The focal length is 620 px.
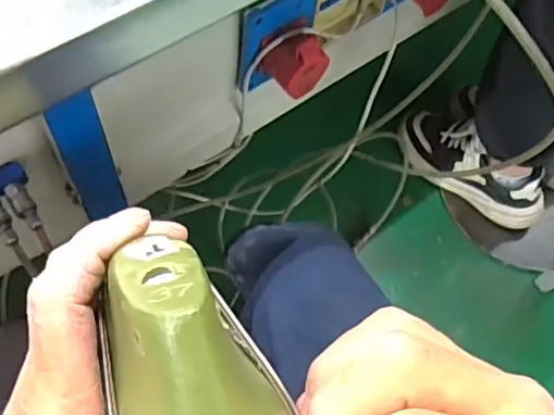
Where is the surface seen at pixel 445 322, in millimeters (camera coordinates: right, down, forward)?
(296, 201, 1086)

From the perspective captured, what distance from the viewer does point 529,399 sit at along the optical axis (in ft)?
0.629

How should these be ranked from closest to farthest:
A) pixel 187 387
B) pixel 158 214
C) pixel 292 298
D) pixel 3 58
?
pixel 187 387 → pixel 3 58 → pixel 292 298 → pixel 158 214

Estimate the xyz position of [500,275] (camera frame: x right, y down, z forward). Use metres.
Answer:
(0.403, 0.123, 1.117)

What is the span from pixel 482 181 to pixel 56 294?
979 mm

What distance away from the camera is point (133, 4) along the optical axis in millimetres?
365

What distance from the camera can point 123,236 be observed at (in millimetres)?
224

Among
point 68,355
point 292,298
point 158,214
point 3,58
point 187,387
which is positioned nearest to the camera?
point 187,387

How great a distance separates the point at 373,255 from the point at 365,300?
1.965ft

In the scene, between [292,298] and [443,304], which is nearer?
[292,298]

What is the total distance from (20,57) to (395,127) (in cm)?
92.8

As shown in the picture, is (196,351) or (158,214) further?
(158,214)

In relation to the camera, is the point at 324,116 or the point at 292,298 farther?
the point at 324,116

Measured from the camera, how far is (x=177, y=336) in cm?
16.8

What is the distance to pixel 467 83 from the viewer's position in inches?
46.99

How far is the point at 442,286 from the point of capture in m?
1.098

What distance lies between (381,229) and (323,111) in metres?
0.242

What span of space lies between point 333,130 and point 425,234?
9.93 inches

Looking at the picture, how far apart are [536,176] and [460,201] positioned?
0.138 meters

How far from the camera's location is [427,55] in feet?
3.609

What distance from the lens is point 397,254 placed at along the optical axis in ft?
3.623

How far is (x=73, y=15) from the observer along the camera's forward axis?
35.8cm

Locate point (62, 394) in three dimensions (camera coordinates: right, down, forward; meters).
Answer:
(-0.073, 0.064, 0.211)
